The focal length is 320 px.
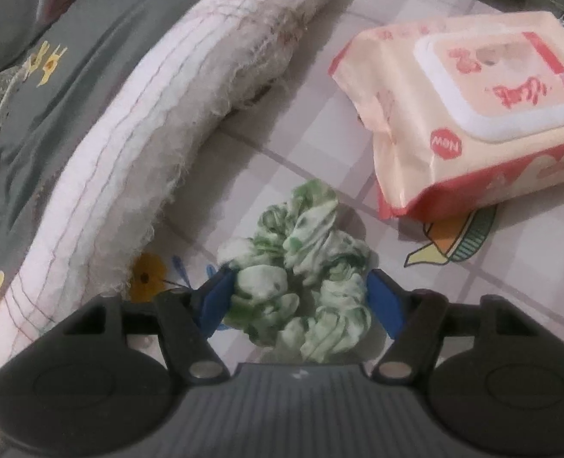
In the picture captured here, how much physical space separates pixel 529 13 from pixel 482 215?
156mm

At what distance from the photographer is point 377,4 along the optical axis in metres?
0.220

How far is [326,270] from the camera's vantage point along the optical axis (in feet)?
0.506

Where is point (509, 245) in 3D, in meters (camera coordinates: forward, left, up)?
(0.150, -0.129, -0.012)

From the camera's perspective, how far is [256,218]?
19.1 centimetres

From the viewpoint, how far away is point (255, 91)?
19.8 centimetres

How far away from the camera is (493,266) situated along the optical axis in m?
0.151

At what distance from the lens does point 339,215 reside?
18.2cm

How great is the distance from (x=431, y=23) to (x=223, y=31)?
131 millimetres

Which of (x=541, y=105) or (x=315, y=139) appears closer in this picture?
(x=541, y=105)

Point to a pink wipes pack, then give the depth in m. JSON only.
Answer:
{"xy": [481, 110], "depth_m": 0.124}

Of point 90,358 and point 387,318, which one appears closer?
point 90,358

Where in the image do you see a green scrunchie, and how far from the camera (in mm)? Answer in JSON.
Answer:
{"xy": [302, 282], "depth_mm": 149}

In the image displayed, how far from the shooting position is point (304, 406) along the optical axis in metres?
0.051

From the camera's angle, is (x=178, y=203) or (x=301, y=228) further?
(x=178, y=203)

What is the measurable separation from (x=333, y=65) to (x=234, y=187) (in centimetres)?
10.4

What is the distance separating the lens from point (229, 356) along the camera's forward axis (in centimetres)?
17.3

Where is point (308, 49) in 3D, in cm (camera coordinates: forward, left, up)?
(21.8, -1.8, 13.7)

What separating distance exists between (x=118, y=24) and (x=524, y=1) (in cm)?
125.1
